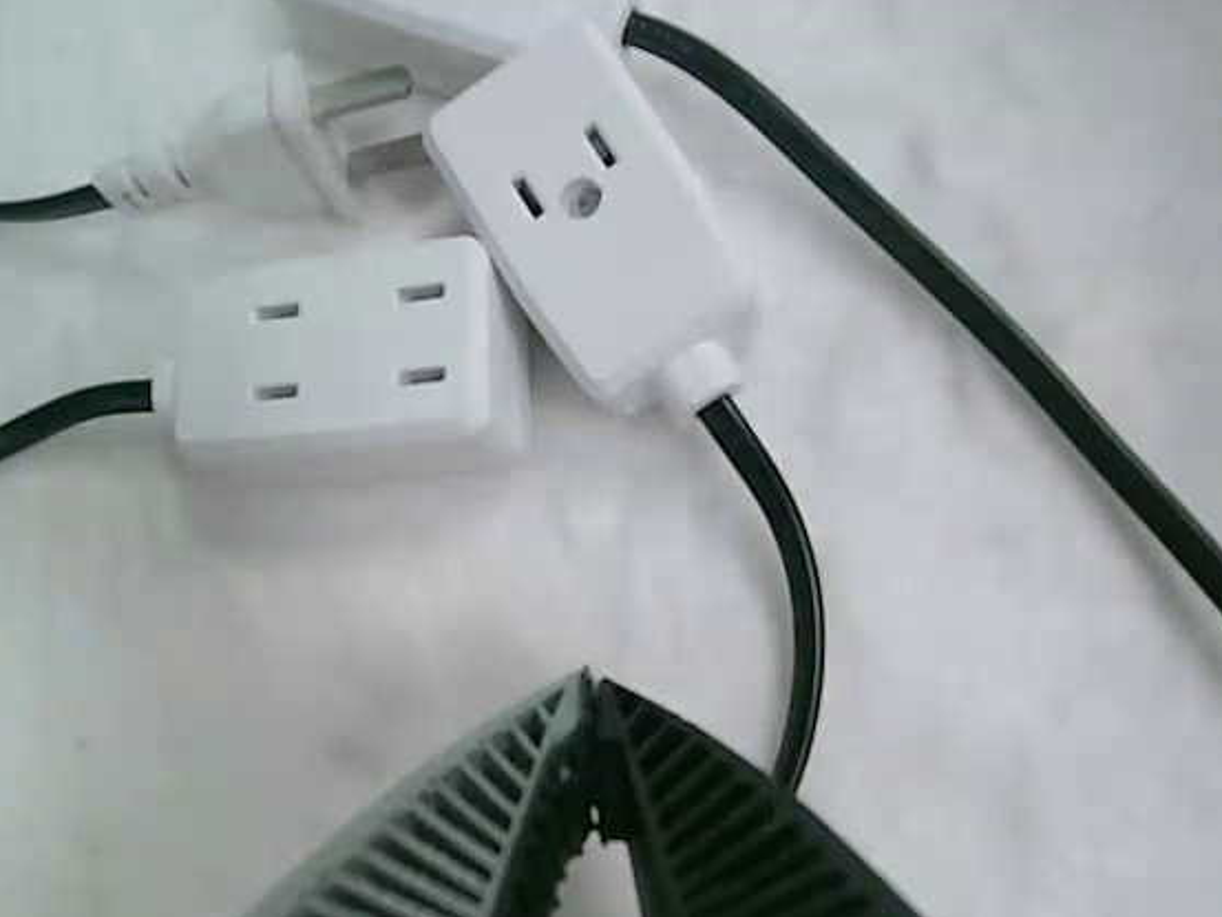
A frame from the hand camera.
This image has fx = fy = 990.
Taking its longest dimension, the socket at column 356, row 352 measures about 5.0 cm.
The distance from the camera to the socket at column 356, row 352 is 13.7 cm.
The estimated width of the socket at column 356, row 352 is 2.8 cm.
